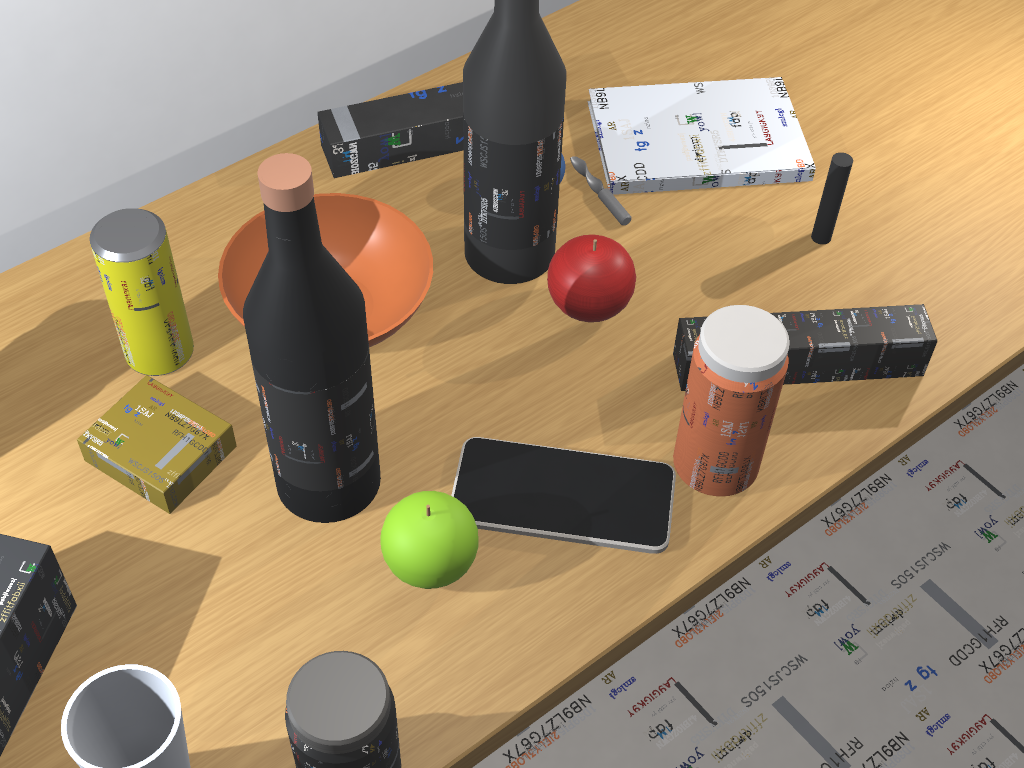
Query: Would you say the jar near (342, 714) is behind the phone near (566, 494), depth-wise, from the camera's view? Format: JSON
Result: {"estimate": false}
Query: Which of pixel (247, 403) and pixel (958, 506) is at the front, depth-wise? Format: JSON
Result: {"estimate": "pixel (247, 403)"}
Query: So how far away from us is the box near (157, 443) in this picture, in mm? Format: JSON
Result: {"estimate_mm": 993}
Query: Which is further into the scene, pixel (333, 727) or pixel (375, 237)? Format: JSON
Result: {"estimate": "pixel (375, 237)"}
